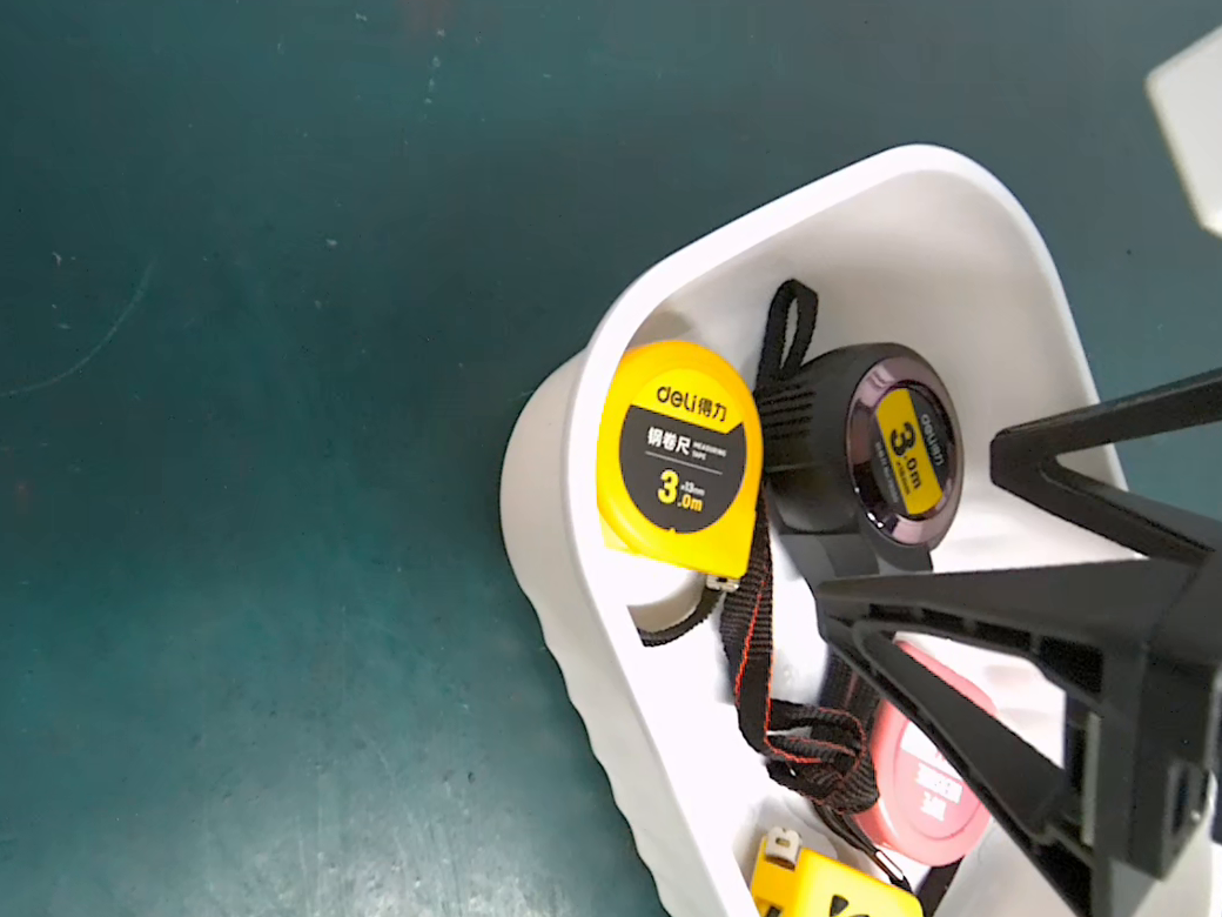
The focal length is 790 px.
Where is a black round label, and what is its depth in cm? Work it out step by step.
Position in the image: (677, 460)
Edge pixels: (669, 530), (688, 423)
Size in pixels = √((688 − 669)² + (530 − 423)²) = 109 px
Real size ≈ 2.6 cm
Depth = focal length × real size ÷ size in pixels = 790 × 2.6 ÷ 109 = 18.8 cm
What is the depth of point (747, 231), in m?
0.168
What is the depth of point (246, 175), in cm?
18.3
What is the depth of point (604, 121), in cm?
22.4
